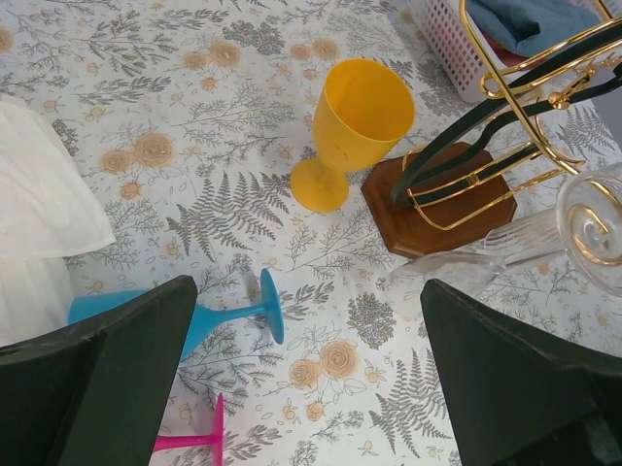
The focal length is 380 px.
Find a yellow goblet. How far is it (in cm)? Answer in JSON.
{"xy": [365, 107], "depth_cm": 36.7}
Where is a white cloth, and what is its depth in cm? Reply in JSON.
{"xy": [52, 218], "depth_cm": 36.2}
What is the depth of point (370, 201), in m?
0.471
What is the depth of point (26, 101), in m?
0.411
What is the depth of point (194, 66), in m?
0.480
